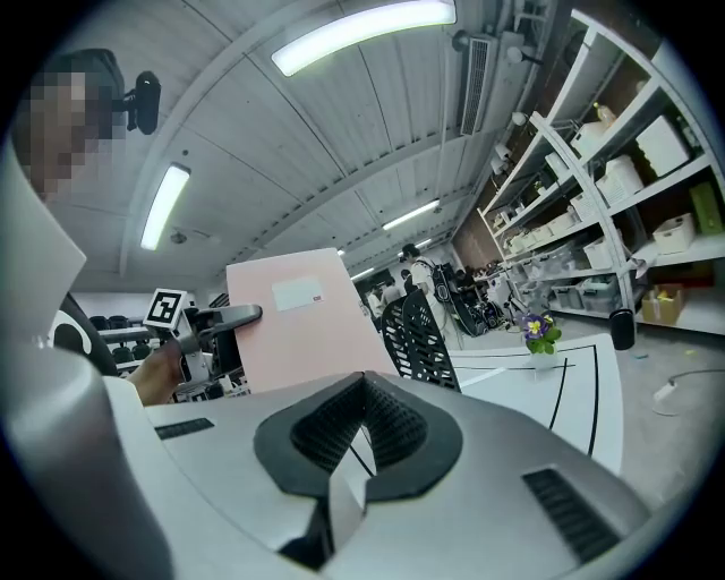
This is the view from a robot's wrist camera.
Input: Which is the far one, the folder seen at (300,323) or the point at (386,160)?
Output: The point at (386,160)
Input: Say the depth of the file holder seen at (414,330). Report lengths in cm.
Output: 40.5 cm
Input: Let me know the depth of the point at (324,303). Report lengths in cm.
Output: 31.5 cm
